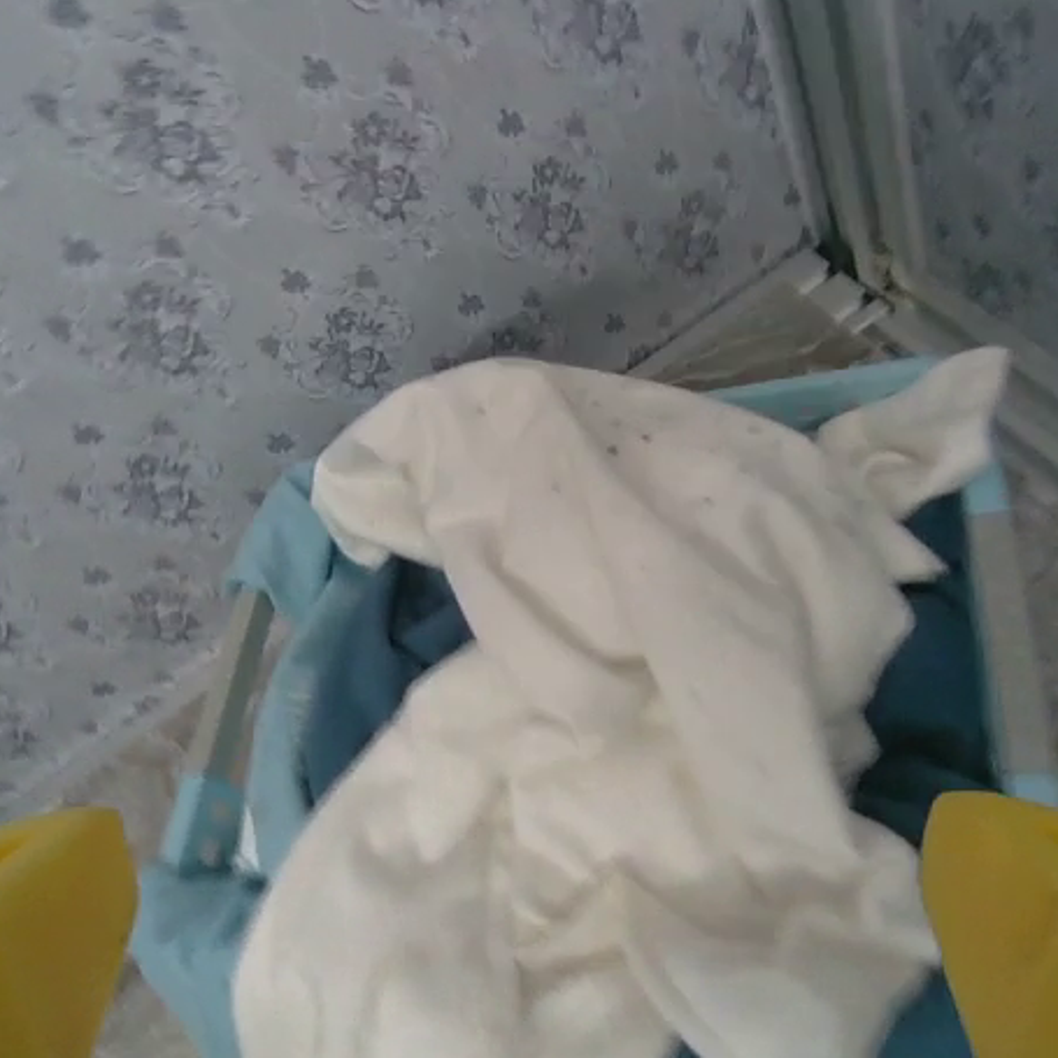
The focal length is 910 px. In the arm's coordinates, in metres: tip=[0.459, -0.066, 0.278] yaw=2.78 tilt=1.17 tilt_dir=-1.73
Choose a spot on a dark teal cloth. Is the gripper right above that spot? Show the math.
Dark teal cloth: at (933, 698)
Where the gripper would land: (824, 1049)
Error right in the picture ≈ 0.046 m
Error up in the picture ≈ 0.093 m
Picture right, in the arm's axes = (cos(yaw), sin(yaw)) = (cos(2.78), sin(2.78)) = (-0.935, 0.354)
Picture up, in the arm's axes = (-sin(yaw), cos(yaw)) = (-0.354, -0.935)
Move = error right · picture right + error up · picture up = 0.046 · (-0.935, 0.354) + 0.093 · (-0.354, -0.935) = (-0.076, -0.071) m
Goal = tip + move = (0.459, -0.066) + (-0.076, -0.071) = (0.383, -0.137) m
Length of the move = √((-0.076)² + (-0.071)²) = 0.104 m
Lined up (within 0.02 m)? 0.104 ≥ 0.02, so no
